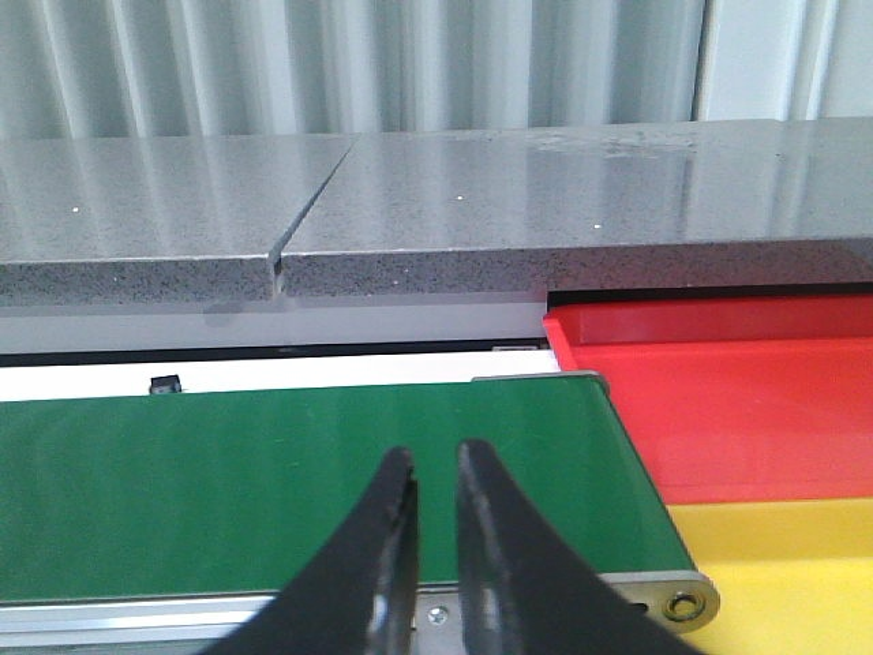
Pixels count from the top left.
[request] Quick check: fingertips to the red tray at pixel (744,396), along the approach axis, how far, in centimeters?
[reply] Still 32.3 centimeters.
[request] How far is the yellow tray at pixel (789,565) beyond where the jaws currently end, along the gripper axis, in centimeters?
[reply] Estimated 16.6 centimeters.
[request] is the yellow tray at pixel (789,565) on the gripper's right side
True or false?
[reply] true
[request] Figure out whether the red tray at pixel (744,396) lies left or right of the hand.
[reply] The red tray at pixel (744,396)? right.
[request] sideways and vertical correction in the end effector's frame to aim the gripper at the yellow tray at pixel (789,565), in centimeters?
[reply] Move the gripper 17.3 centimeters right and 16.2 centimeters down.
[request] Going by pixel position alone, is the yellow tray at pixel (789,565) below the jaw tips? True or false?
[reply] True.
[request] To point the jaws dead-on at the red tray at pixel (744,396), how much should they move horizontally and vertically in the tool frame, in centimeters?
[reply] The alignment correction needed for the red tray at pixel (744,396) in the tool frame is 21.8 centimeters right and 15.2 centimeters down.
